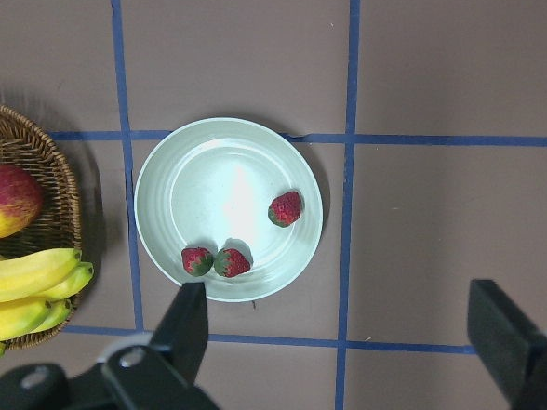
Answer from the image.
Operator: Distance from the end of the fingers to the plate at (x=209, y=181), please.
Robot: 32.5 centimetres from the fingertips.
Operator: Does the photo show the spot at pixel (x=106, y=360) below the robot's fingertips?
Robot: Yes.
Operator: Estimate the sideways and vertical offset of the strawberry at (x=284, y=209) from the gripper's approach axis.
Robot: It's 3.8 centimetres left and 4.2 centimetres down.
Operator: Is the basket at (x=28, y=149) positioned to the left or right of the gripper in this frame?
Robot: Left, judging by the image.
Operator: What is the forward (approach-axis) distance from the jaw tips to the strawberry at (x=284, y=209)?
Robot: 27.1 centimetres in the pointing direction.
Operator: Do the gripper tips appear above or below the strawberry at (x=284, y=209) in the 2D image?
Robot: In the 2D image, the gripper tips are below the strawberry at (x=284, y=209).
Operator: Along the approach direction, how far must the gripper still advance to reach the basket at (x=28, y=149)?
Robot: 30.9 centimetres more.
